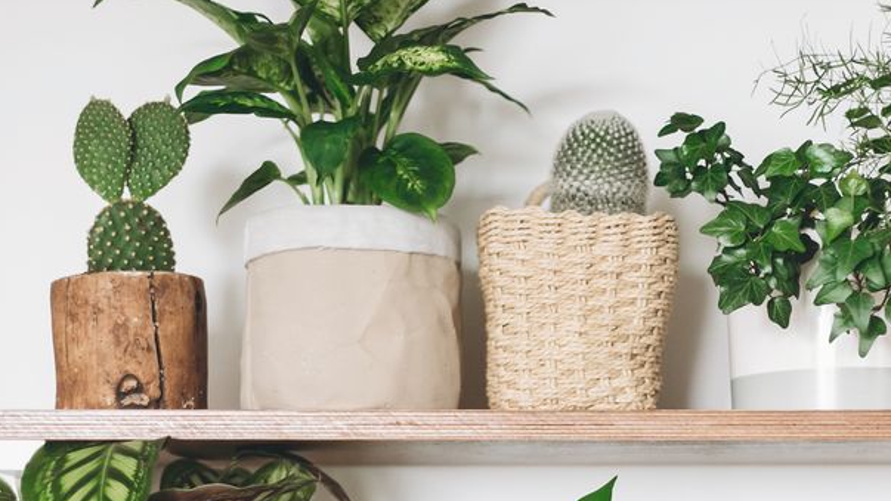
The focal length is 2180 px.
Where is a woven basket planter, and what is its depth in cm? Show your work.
Pixel: (577, 309)
Edge pixels: (571, 408), (581, 215)
Span in the image = √((581 − 571)² + (408 − 215)²) = 193 px
Actual span ≈ 13.2 cm
Depth = focal length × actual span ÷ span in the image = 2180 × 13.2 ÷ 193 = 149.1 cm
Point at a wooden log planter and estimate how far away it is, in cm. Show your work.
Pixel: (129, 340)
Edge pixels: (53, 331), (207, 349)
Span in the image = √((207 − 53)² + (349 − 331)²) = 155 px
Actual span ≈ 10.5 cm
Depth = focal length × actual span ÷ span in the image = 2180 × 10.5 ÷ 155 = 147.7 cm
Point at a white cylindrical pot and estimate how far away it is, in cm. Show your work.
Pixel: (350, 311)
Edge pixels: (246, 303), (458, 318)
Span in the image = √((458 − 246)² + (318 − 303)²) = 213 px
Actual span ≈ 14.5 cm
Depth = focal length × actual span ÷ span in the image = 2180 × 14.5 ÷ 213 = 148.4 cm
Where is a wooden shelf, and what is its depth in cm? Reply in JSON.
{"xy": [729, 430], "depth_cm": 143.5}
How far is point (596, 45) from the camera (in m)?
1.70
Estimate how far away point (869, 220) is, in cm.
145.1
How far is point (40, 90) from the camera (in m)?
1.70
